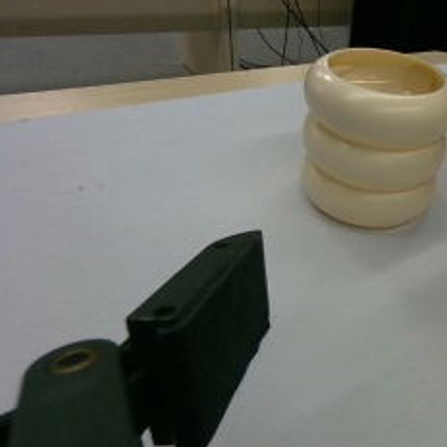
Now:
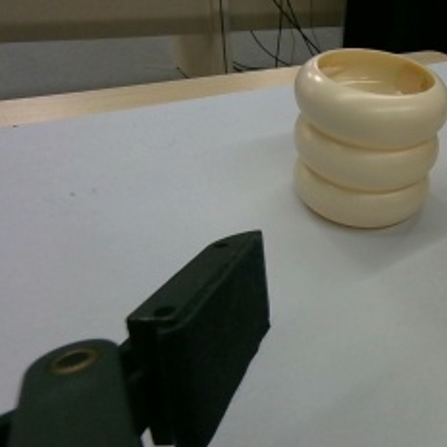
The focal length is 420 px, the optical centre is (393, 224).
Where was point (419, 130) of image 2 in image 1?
[427, 130]
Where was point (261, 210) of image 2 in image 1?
[267, 208]
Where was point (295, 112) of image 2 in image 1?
[304, 110]
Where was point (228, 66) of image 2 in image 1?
[234, 63]
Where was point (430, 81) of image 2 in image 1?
[439, 82]
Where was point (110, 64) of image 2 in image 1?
[118, 60]
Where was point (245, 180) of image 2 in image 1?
[252, 177]
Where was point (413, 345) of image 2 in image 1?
[418, 346]
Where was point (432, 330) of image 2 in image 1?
[437, 331]
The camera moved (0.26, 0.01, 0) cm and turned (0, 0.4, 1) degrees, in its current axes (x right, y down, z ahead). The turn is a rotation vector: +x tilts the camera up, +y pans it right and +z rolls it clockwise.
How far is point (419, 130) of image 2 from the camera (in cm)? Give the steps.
Same point in image 1: (427, 130)
Lens distortion: small
Without the rotation = (427, 130) rotated by (0, -0.4, -1) degrees = (422, 129)
Disparity in x = 422 - 419 = 3 px, too small to triangulate
Depth by eye ≈ 25.6 cm
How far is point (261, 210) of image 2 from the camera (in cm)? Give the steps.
Same point in image 1: (267, 208)
Lens distortion: small
Without the rotation = (267, 208) rotated by (0, -0.4, -1) degrees = (264, 210)
Disparity in x = 264 - 261 = 3 px, too small to triangulate
Depth by eye ≈ 30.3 cm
